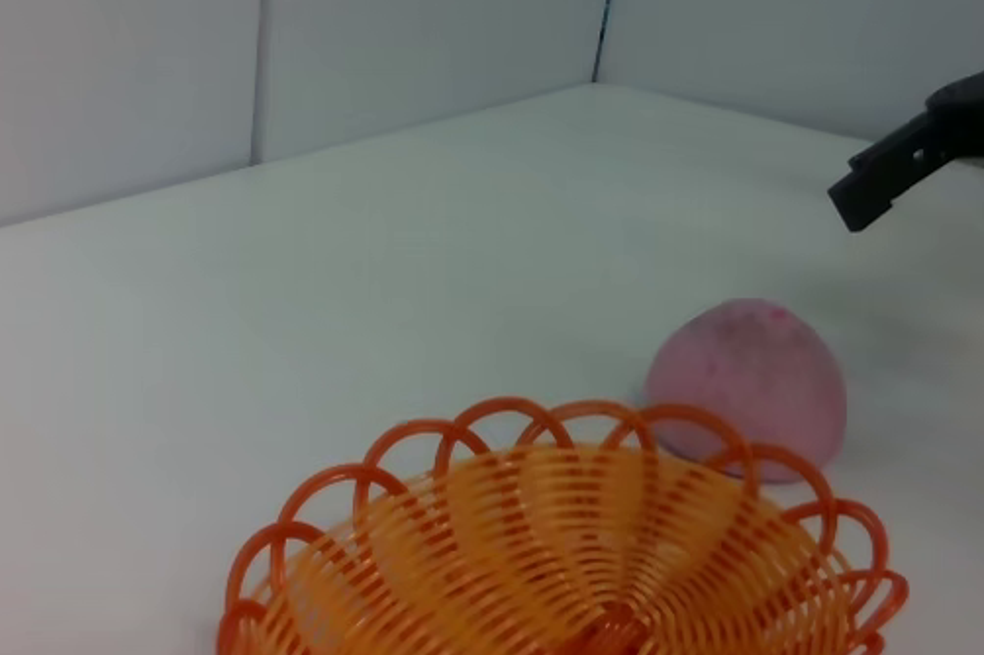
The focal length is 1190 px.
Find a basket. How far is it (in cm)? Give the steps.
Location: (553, 585)
Edges: (234, 567), (886, 567)
Size in pixels = 886 - 234 = 652 px
Real size ≈ 15.2 cm
Distance = focal length × real size / size in pixels = 1190 × 15.2 / 652 = 27.7 cm
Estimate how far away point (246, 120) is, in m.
0.618
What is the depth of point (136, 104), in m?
0.558
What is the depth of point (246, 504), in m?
0.344
